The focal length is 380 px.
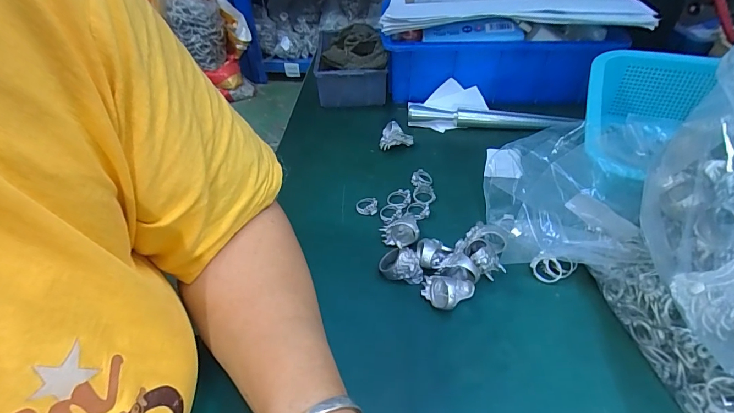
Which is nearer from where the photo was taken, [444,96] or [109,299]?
[109,299]

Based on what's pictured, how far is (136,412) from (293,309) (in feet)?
0.29

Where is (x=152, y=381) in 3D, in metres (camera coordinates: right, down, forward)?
(-0.104, 0.084, 0.186)

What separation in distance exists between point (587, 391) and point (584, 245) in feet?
0.34

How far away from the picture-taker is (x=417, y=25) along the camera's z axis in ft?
1.50

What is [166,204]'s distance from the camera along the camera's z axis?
190mm

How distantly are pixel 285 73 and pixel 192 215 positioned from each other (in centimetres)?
252.4

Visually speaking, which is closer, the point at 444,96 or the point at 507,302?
the point at 507,302

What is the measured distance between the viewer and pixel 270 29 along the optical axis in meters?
2.61

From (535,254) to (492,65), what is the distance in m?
0.28

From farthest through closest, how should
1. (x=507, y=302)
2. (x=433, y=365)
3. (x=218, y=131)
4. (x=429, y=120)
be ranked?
1. (x=429, y=120)
2. (x=507, y=302)
3. (x=433, y=365)
4. (x=218, y=131)

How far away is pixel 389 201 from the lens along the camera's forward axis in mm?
388

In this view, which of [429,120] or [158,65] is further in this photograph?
[429,120]

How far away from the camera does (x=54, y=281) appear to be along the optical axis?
14.1cm

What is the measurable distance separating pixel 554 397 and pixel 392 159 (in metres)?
0.28

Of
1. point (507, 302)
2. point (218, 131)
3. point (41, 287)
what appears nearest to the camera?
point (41, 287)

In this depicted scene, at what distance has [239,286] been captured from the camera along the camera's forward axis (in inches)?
9.50

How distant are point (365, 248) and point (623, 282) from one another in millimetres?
199

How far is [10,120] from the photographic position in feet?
0.41

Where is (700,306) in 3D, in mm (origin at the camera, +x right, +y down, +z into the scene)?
(164, 49, 189)

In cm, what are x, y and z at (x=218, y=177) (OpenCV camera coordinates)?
(-8.5, -1.7, 22.1)

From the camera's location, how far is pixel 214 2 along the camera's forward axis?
234.4cm

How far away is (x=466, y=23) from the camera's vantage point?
45.1 centimetres
